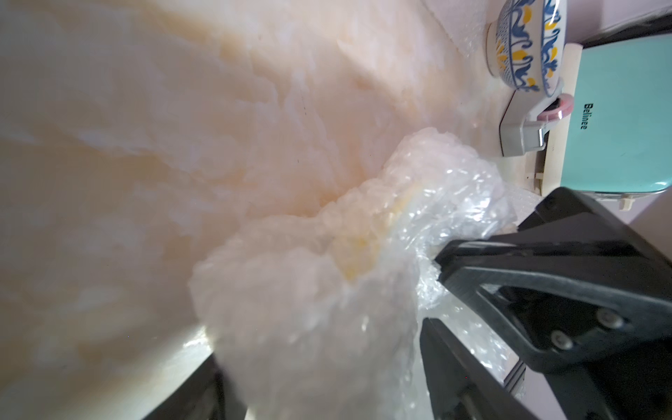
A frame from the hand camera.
**What is the depth value of point <60, 64>?
Options: 4.0 cm | 2.3 cm | 11.3 cm | 6.7 cm**
6.7 cm

**farther from camera: point <428, 215> or point <414, 99>?
Options: point <428, 215> | point <414, 99>**
point <414, 99>

**Distance, point <414, 99> to point <186, 297>?
Options: 18.4 cm | 4.3 cm | 8.9 cm**
18.4 cm

**Say the depth of point <610, 133>.
Options: 18.9 cm | 41.0 cm**
41.0 cm

**Depth reading at point <429, 23>?
Options: 9.5 cm | 4.9 cm | 18.3 cm | 2.5 cm**
18.3 cm

**How far apart are point <428, 215> and point <296, 182> in real space, point to point?
Options: 12.4 cm | 3.4 cm | 6.5 cm**
6.5 cm

**In terms of distance from the camera, does point <186, 297> exceed point <296, 182>?
Options: Yes | No**
No

**Could you tell me how far apart point <60, 64> and point <429, 23> really are?
Options: 69.6 cm | 126.0 cm | 38.4 cm | 21.2 cm**
21.2 cm

